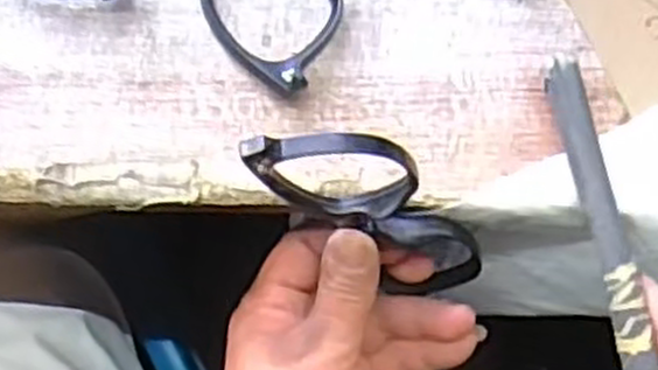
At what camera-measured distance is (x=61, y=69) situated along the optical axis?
332 mm

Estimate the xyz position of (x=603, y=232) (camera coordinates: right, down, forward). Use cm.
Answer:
(9.1, 1.6, 31.7)

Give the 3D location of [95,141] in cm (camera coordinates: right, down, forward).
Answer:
(-8.5, -1.6, 32.8)

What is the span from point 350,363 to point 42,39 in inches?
6.47

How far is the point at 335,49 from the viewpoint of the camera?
0.342 metres

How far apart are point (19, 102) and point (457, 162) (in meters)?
0.161

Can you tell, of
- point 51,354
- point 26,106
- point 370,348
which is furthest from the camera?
point 51,354

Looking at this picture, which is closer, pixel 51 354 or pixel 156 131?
pixel 156 131

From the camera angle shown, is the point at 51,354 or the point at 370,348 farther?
the point at 51,354

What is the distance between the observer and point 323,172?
1.089ft

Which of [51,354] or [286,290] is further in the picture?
[51,354]

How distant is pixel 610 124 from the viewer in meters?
0.343

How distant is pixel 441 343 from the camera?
0.361 meters

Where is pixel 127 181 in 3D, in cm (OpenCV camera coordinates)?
(-7.2, -0.1, 32.5)

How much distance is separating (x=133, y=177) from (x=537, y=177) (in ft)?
0.472

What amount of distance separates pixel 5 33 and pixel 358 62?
0.133 m

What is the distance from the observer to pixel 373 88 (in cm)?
34.1

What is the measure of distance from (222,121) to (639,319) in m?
0.156

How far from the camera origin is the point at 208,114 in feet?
1.094

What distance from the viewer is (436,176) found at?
0.334 meters

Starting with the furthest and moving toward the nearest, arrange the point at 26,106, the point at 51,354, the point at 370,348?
1. the point at 51,354
2. the point at 370,348
3. the point at 26,106

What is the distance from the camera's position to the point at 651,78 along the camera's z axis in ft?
1.141

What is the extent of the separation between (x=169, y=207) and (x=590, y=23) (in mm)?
172
